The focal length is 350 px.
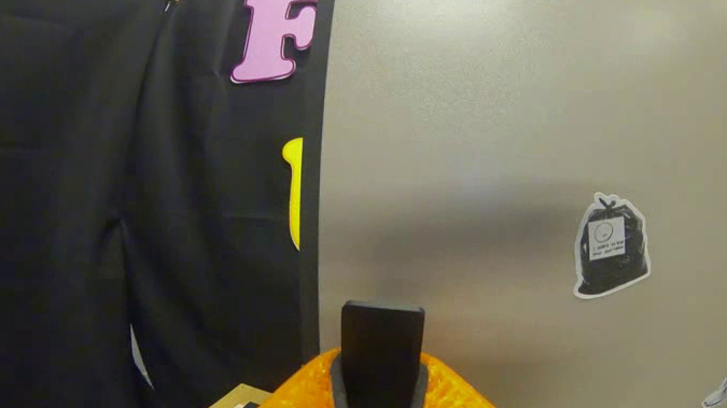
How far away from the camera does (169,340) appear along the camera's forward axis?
72.6cm

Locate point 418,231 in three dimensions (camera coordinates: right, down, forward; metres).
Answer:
(0.025, 0.014, 0.152)

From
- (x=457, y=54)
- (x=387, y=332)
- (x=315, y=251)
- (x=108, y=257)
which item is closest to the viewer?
(x=387, y=332)

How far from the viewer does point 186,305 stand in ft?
2.391

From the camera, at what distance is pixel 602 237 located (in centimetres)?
13.2

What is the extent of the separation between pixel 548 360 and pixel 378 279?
0.103 m

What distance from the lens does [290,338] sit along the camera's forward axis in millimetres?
758

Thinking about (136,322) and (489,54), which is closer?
(489,54)

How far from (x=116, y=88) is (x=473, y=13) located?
96.7cm

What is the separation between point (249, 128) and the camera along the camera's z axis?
2.482ft

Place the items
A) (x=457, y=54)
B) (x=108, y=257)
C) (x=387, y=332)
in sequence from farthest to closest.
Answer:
(x=108, y=257) > (x=457, y=54) > (x=387, y=332)

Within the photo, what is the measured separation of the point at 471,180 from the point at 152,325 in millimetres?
904

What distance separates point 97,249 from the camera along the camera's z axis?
27.21 inches

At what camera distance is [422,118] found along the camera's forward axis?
14.8 cm

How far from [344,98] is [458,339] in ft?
0.470

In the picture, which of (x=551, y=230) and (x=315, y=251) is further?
(x=315, y=251)

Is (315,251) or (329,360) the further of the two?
(315,251)

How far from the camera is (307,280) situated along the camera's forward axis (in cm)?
16.6

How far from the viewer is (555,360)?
14.1cm

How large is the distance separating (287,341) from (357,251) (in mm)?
718

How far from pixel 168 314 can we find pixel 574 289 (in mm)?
874

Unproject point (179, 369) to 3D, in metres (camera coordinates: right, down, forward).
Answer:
(-0.505, 0.504, 0.735)

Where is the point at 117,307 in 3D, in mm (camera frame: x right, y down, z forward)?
(-650, 302, 699)
